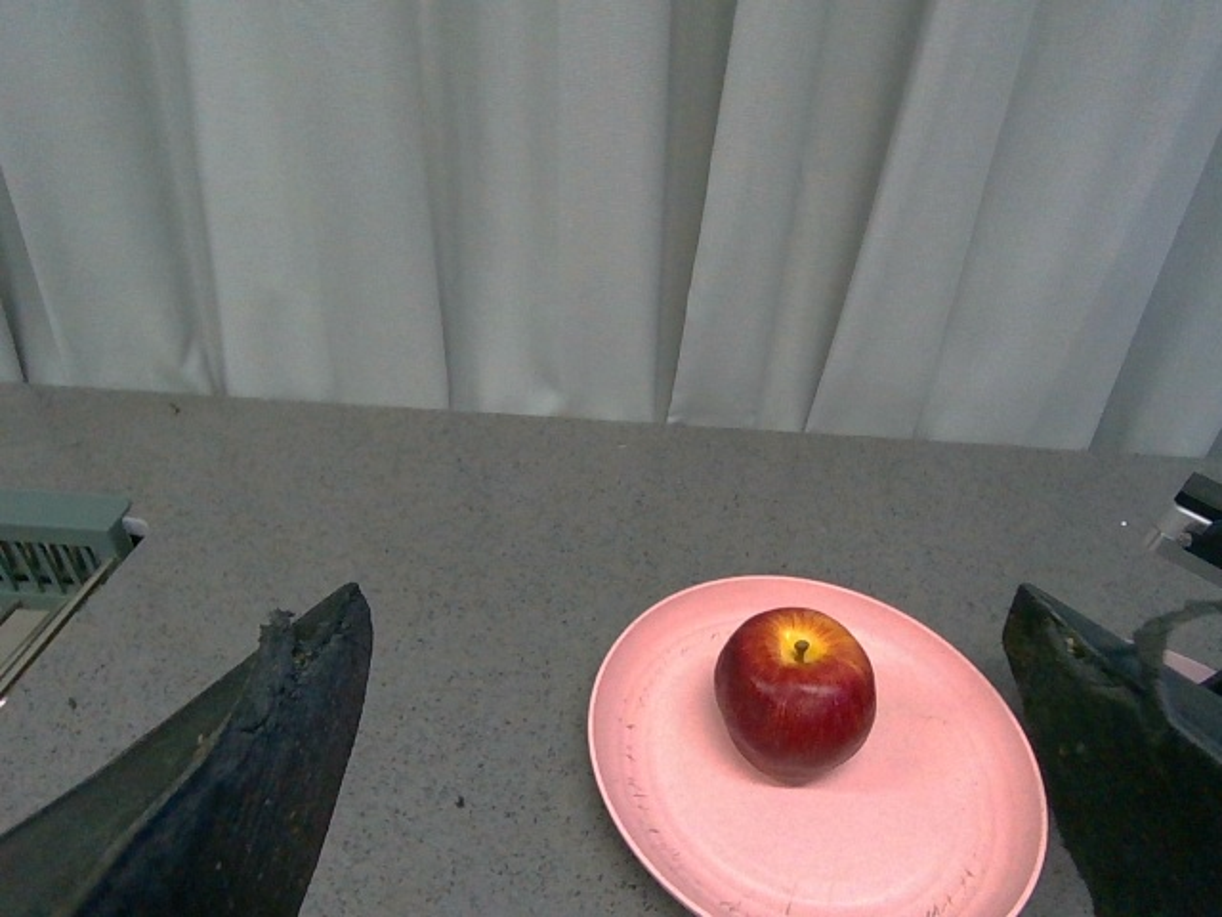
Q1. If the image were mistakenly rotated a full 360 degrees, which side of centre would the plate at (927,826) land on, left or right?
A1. right

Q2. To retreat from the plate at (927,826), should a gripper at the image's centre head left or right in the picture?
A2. left

